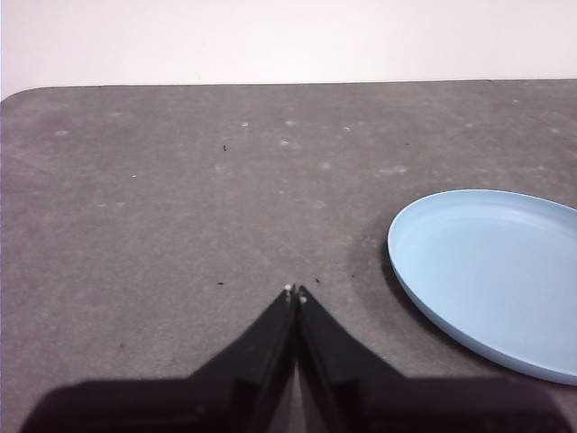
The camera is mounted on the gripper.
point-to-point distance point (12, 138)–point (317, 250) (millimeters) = 433
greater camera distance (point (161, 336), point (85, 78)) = point (85, 78)
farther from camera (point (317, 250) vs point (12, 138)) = point (12, 138)
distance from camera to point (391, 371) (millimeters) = 81
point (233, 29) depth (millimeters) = 696
